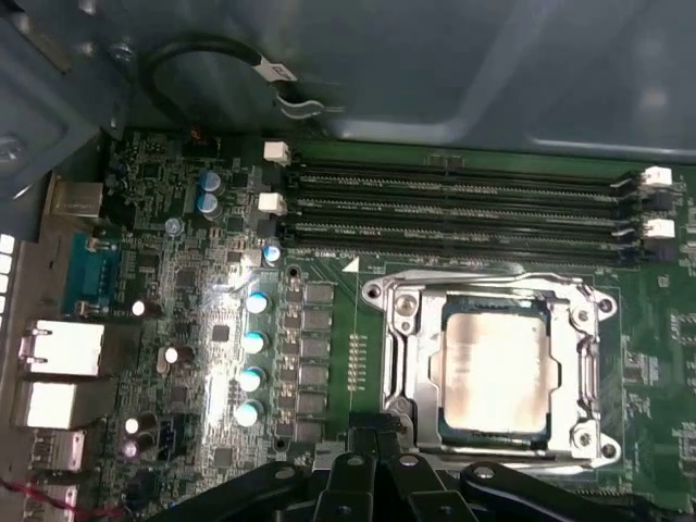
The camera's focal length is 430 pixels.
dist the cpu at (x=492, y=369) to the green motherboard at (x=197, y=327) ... 4.6 inches
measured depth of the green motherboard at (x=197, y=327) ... 6.7 inches
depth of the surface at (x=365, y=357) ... 6.7 inches
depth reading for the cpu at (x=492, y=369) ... 6.4 inches
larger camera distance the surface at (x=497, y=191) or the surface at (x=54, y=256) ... the surface at (x=497, y=191)
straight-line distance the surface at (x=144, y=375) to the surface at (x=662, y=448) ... 8.1 inches
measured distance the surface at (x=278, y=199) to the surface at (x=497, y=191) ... 3.6 inches
